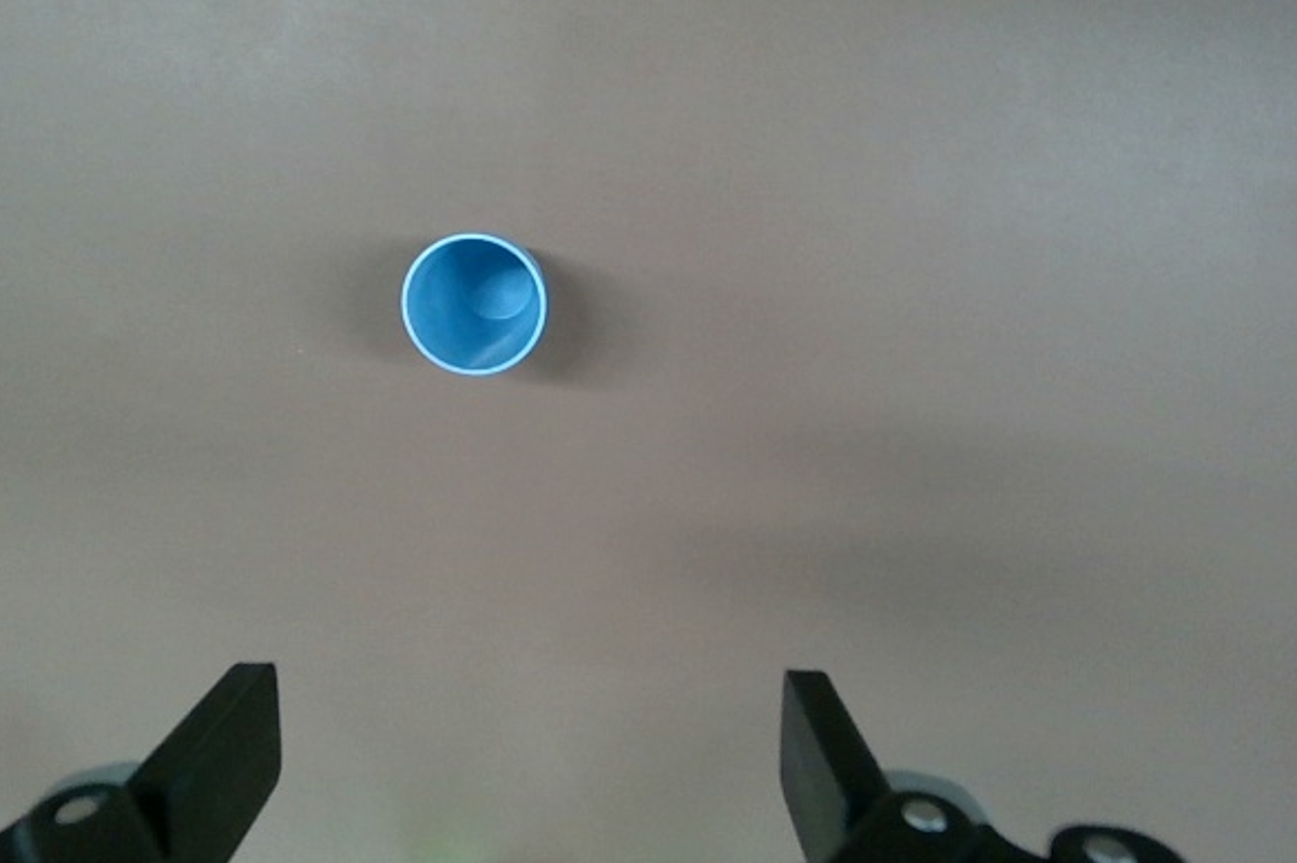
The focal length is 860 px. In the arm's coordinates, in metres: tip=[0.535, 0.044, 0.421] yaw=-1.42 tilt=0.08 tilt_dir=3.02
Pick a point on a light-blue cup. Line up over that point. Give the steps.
Light-blue cup: pixel (472, 293)
Where the gripper would land: (585, 343)
Error right in the image ≈ -0.074 m
Error up in the image ≈ 0.035 m
Image right, in the arm's axes = (cos(yaw), sin(yaw)) = (cos(-1.42), sin(-1.42)) = (0.150, -0.989)
Image up, in the arm's axes = (-sin(yaw), cos(yaw)) = (0.989, 0.150)
Move = error right × image right + error up × image up = -0.074 × (0.150, -0.989) + 0.035 × (0.989, 0.150) = (0.024, 0.078) m
New position = tip + move = (0.535, 0.044) + (0.024, 0.078) = (0.559, 0.122) m
Length of the move = √(0.024² + 0.078²) = 0.082 m
Lined up already (within 0.02 m)? 0.082 ≥ 0.02, so no
